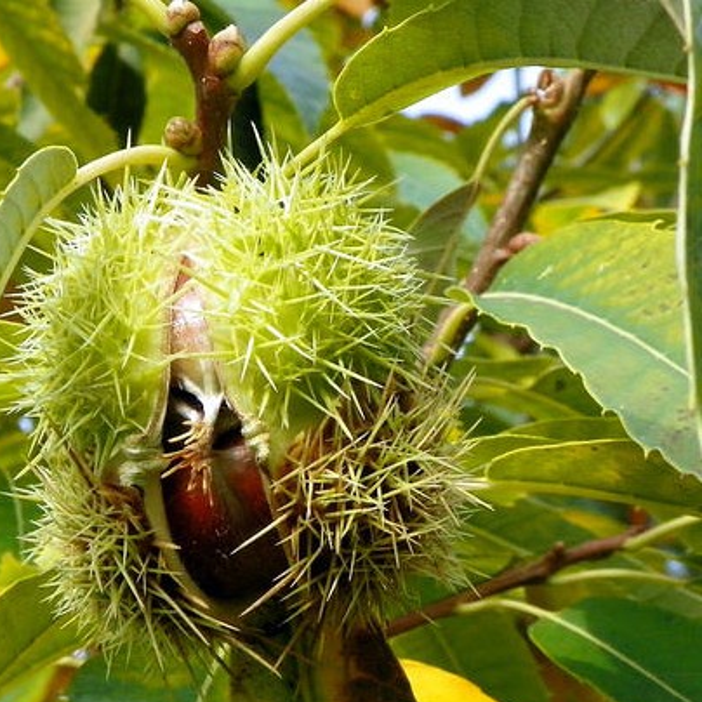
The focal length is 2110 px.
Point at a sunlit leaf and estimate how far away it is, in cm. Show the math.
Position in the image: (610, 324)
Edge pixels: (549, 237), (701, 475)
Size in pixels = √((701 − 549)² + (475 − 237)²) = 282 px
Real size ≈ 4.7 cm
Distance from the camera = focal length × real size ÷ size in pixels = 2110 × 4.7 ÷ 282 = 35.2 cm
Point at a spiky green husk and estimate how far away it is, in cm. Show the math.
Position in the image: (277, 379)
Edge pixels: (228, 160), (245, 643)
Size in pixels = √((245 − 228)² + (643 − 160)²) = 483 px
Real size ≈ 7.6 cm
Distance from the camera = focal length × real size ÷ size in pixels = 2110 × 7.6 ÷ 483 = 33.2 cm
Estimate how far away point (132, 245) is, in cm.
33.4
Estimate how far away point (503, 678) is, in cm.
43.3
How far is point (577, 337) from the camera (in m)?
0.353
